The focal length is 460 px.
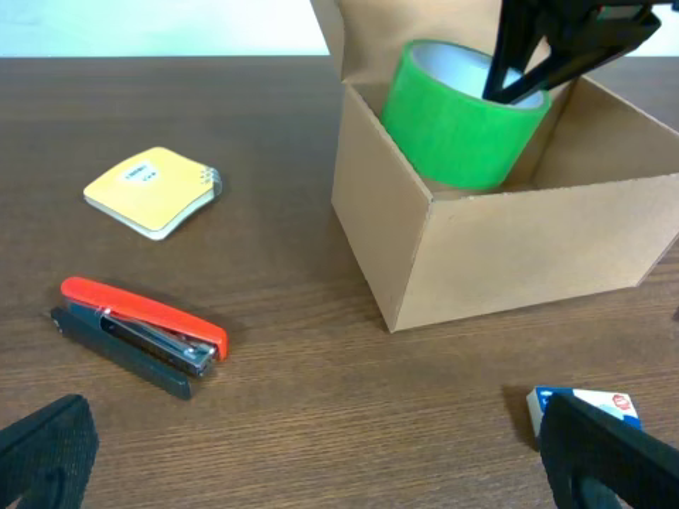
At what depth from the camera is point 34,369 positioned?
242mm

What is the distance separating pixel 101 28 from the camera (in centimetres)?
51.7

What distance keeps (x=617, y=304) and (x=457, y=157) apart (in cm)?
16.6

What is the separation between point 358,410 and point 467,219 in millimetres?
116

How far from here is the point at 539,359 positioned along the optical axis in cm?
28.3

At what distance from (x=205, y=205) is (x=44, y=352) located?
6.03 inches

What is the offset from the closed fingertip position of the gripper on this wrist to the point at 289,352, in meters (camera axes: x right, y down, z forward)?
(-0.025, 0.023, 0.172)

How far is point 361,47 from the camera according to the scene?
329 millimetres

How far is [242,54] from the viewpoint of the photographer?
57.2cm

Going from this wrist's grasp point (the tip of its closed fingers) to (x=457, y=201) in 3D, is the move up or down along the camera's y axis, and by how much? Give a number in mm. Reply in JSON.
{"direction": "up", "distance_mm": 60}

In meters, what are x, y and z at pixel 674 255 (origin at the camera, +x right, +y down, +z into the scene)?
(0.263, 0.001, 0.368)

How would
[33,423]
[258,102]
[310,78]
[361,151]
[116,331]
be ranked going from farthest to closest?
[310,78]
[258,102]
[361,151]
[116,331]
[33,423]

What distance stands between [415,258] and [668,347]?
0.630 feet

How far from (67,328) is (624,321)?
1.140 ft

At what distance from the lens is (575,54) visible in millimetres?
232

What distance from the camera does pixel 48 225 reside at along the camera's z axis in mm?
322

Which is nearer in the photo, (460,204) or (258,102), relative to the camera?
(460,204)

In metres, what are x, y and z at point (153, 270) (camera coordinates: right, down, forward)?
(-0.124, 0.011, 0.301)

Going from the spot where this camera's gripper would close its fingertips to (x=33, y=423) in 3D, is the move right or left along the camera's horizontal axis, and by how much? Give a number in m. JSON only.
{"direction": "left", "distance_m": 0.048}

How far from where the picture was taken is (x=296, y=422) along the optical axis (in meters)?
0.238

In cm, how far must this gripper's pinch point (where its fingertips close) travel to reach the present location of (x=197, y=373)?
16.4

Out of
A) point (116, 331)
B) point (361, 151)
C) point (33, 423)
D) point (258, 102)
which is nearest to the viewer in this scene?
point (33, 423)

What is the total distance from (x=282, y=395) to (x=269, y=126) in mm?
288

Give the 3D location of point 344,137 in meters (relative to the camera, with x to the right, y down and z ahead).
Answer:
(0.003, -0.080, 0.315)

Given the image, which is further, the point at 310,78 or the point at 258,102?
the point at 310,78

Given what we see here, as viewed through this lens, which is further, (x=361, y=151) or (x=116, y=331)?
(x=361, y=151)

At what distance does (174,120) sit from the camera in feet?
1.449
